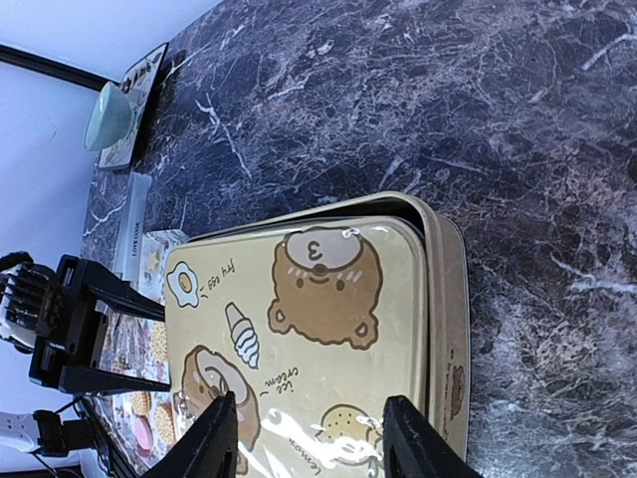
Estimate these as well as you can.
**Along the approach axis only, how far from the fingertips to the lid?
(A) 57 mm (B) 21 mm (C) 35 mm**
(A) 57 mm

